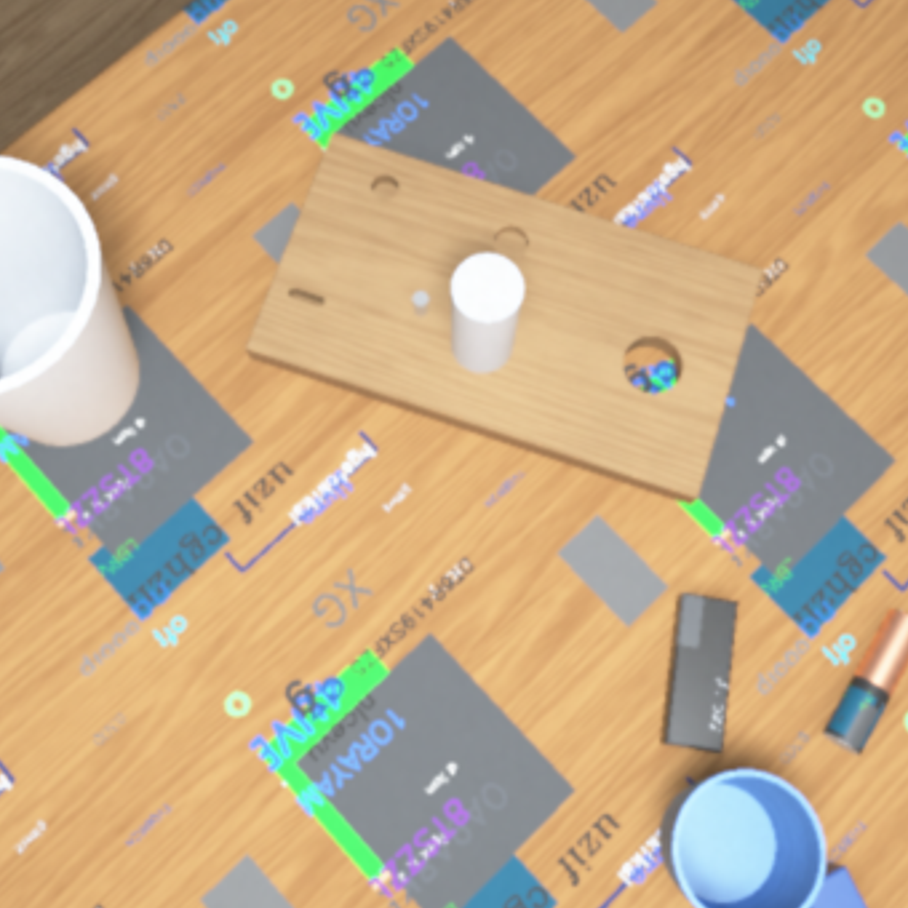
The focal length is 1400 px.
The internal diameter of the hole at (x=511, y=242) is 1.3 centimetres.
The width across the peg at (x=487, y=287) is 2.3 centimetres.
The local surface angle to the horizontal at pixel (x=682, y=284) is 0°.
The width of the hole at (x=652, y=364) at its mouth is 2.2 centimetres.
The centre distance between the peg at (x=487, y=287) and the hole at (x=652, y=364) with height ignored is 6.3 centimetres.
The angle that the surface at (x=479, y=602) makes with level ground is 0°.
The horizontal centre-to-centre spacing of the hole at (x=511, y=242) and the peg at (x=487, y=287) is 4.1 centimetres.
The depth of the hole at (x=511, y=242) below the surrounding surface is 0.5 centimetres.
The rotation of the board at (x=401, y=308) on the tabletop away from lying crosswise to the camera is 19°.
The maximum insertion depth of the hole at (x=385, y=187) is 0.8 centimetres.
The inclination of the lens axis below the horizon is 78°.
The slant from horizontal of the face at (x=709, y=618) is 0°.
